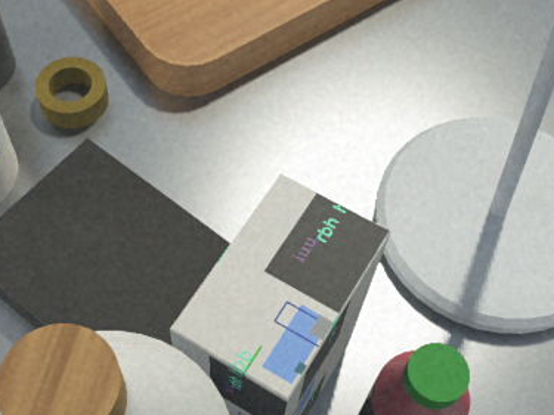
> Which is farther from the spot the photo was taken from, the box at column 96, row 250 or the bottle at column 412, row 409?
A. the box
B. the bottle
A. the box
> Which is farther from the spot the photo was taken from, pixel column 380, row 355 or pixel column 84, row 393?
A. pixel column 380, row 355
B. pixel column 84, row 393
A. pixel column 380, row 355
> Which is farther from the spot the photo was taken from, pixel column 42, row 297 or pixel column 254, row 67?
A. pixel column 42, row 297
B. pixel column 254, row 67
B. pixel column 254, row 67
